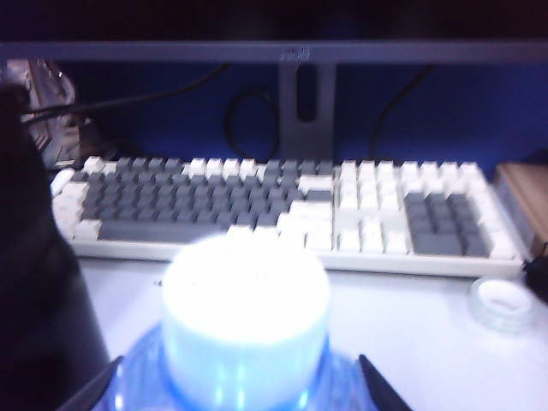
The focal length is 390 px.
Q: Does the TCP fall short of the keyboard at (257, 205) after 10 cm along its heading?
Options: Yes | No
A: Yes
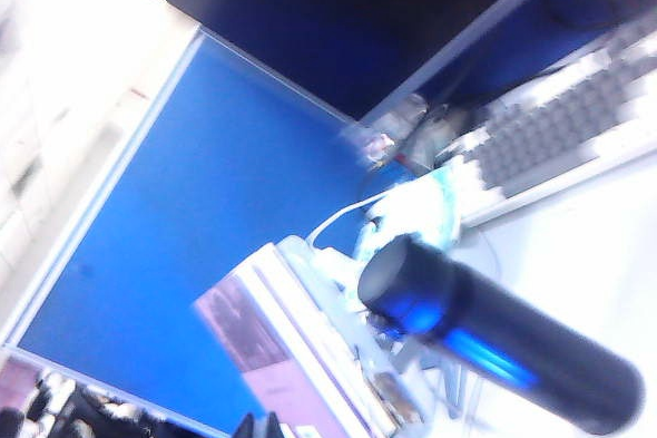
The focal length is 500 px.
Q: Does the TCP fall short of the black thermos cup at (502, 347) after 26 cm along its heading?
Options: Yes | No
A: No
